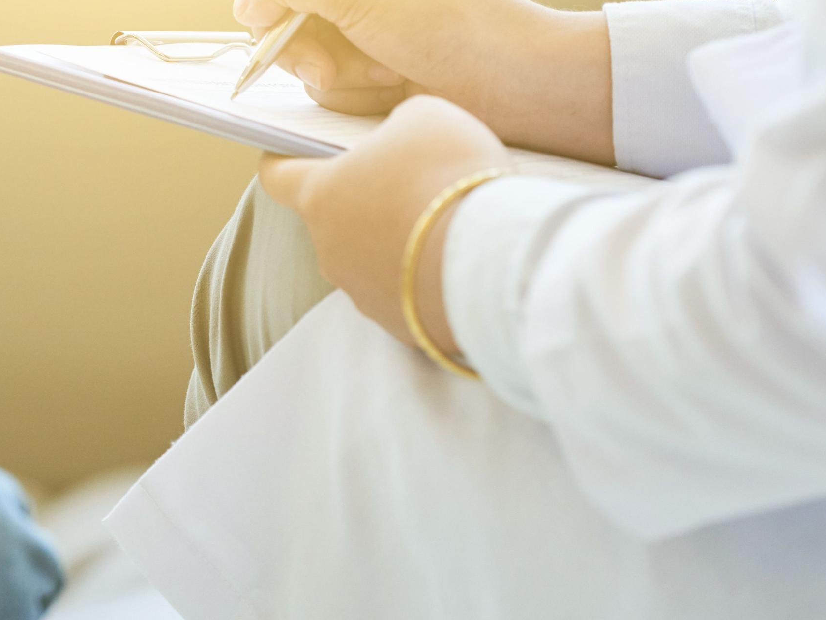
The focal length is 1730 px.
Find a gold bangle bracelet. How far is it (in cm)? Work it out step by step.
Location: (413, 271)
Edges: (427, 356), (447, 188)
Size in pixels = √((447 - 427)² + (356 - 188)²) = 169 px
Real size ≈ 5.7 cm
Depth = focal length · real size / size in pixels = 1730 · 5.7 / 169 = 58.3 cm
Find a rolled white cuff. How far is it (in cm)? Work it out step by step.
Location: (498, 275)
Edges: (486, 385), (511, 176)
Size in pixels = √((511 - 486)² + (385 - 176)²) = 210 px
Real size ≈ 6.8 cm
Depth = focal length · real size / size in pixels = 1730 · 6.8 / 210 = 56.0 cm
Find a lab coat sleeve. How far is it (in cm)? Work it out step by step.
Location: (666, 80)
Edges: (627, 169), (711, 1)
Size in pixels = √((711 - 627)² + (169 - 1)²) = 188 px
Real size ≈ 8.1 cm
Depth = focal length · real size / size in pixels = 1730 · 8.1 / 188 = 74.5 cm
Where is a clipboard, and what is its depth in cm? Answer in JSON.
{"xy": [211, 105], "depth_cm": 65.1}
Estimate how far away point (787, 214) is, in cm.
49.6
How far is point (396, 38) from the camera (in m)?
0.734
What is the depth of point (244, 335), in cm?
70.2
